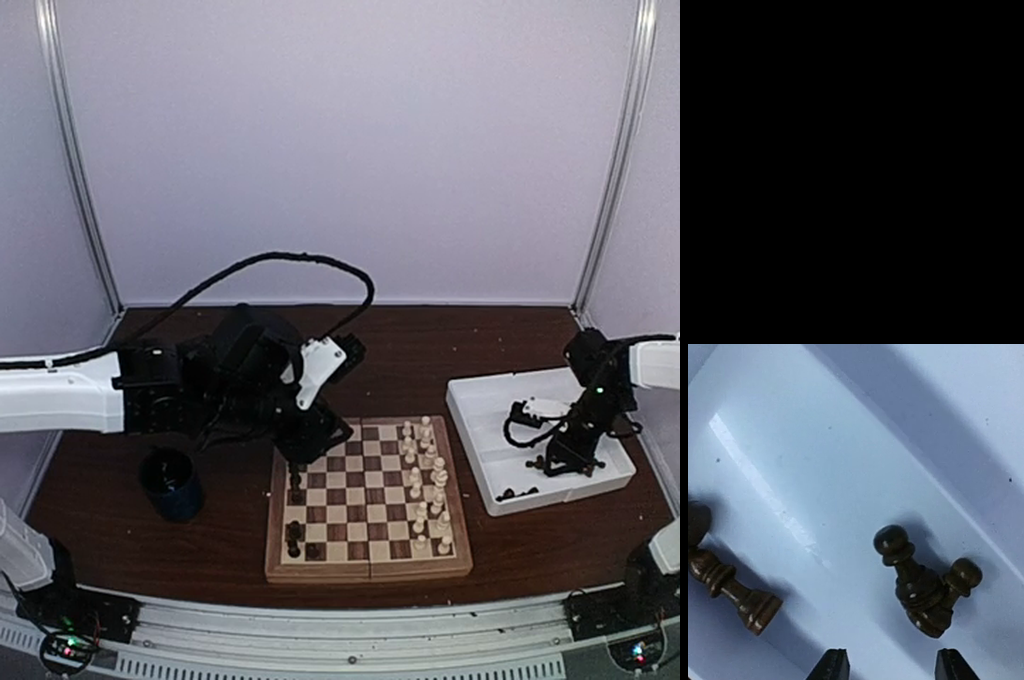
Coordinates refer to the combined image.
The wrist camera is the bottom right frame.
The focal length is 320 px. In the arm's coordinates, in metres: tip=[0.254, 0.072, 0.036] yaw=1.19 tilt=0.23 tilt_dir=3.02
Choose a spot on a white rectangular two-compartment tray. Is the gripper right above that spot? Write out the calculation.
White rectangular two-compartment tray: pixel (817, 461)
Going straight down, the gripper lands at: (895, 628)
Gap right in the image ≈ -0.023 m
Gap up in the image ≈ 0.063 m
Image right, in the arm's axes = (cos(yaw), sin(yaw)) = (cos(1.19), sin(1.19)) = (0.372, 0.928)
Image up, in the arm's axes = (-sin(yaw), cos(yaw)) = (-0.928, 0.372)
Move = gap right · image right + gap up · image up = -0.023 · (0.372, 0.928) + 0.063 · (-0.928, 0.372) = (-0.067, 0.002) m
Goal = tip + move = (0.254, 0.072) + (-0.067, 0.002) = (0.187, 0.074) m
Length of the move = √((-0.067)² + 0.002²) = 0.067 m
Lined up (within 0.02 m)? 0.067 ≥ 0.02, so no
